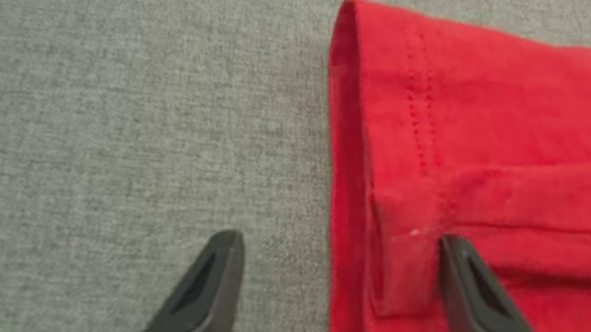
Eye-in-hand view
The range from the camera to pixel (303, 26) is 16 cm.
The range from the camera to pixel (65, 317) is 9 cm.
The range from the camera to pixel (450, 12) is 18 cm.
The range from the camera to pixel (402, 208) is 11 cm.
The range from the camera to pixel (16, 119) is 12 cm.
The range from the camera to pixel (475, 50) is 14 cm.
